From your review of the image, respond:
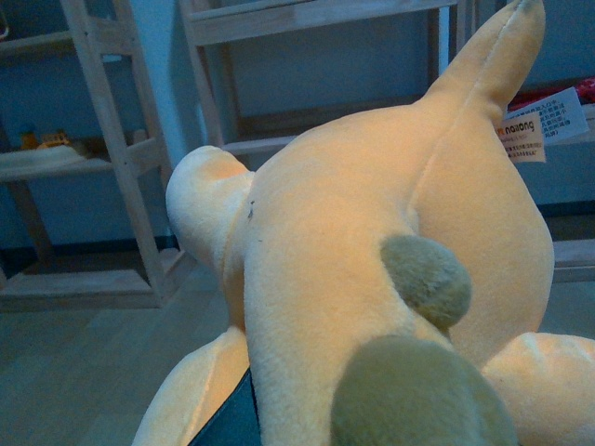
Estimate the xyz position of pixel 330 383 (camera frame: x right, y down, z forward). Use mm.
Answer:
(5, 25, 60)

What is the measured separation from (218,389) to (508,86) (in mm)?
159

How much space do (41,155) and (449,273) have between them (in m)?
1.244

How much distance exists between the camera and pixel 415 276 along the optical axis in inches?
2.71

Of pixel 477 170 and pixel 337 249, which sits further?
pixel 477 170

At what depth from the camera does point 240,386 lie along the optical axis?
0.072 metres

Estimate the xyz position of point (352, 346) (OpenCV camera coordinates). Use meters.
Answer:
(0.009, 0.020, 0.062)

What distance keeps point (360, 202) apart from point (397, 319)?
0.030 m

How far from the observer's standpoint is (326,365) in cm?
6.1

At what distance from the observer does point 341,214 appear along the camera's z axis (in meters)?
0.079

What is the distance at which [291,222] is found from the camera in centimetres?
8.2

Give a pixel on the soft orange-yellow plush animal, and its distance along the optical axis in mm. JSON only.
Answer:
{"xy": [372, 242], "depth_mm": 74}

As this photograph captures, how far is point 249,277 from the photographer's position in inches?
3.21

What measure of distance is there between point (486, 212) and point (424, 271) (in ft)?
0.213

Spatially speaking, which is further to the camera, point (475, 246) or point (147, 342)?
point (147, 342)

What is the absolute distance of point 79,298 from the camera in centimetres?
115.4

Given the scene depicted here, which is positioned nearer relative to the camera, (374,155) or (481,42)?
(374,155)

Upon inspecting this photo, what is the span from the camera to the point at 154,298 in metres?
1.108
